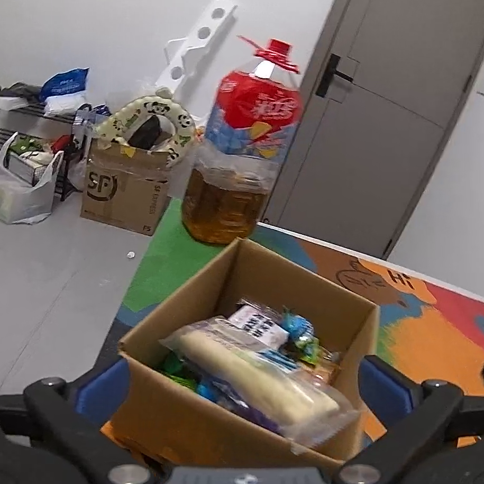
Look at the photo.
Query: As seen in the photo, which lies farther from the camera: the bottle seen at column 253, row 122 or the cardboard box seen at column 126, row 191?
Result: cardboard box
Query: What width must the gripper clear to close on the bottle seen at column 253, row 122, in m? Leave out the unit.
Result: 0.113
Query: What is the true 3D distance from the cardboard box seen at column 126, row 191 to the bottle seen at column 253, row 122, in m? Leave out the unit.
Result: 1.393
